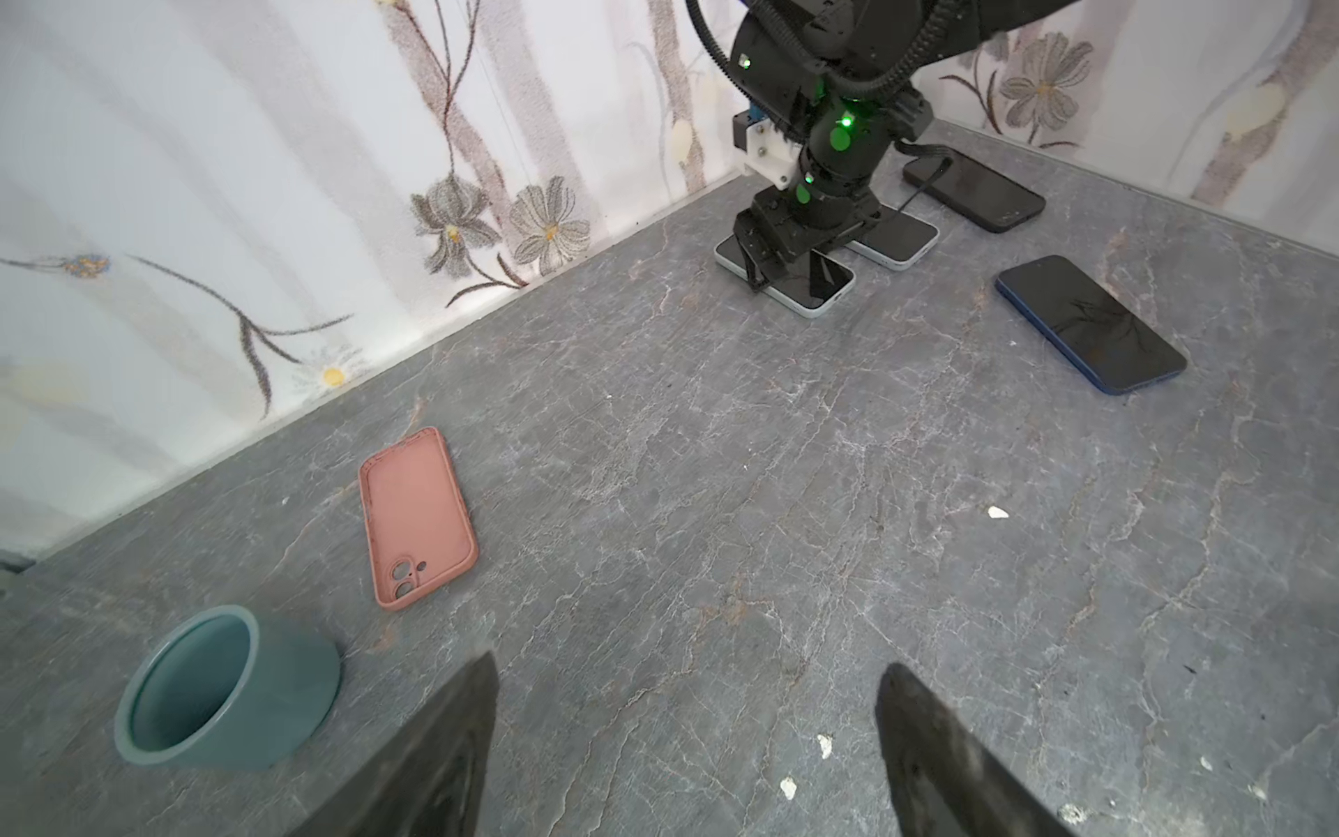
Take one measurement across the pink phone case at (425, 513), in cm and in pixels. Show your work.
Physical size ~ 8.4 cm
Edges: (367, 533), (464, 501)
Size in the image = sqrt((464 - 367)**2 + (533 - 501)**2) = 102 px
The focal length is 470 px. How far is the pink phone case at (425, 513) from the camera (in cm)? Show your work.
Depth = focal length * physical size / size in the image = 470 * 8.4 / 102 = 38.7 cm
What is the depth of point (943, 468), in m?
0.357
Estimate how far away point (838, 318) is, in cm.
46.1
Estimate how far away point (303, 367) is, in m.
0.502
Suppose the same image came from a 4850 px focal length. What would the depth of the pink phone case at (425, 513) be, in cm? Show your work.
Depth = focal length * physical size / size in the image = 4850 * 8.4 / 102 = 399.4 cm
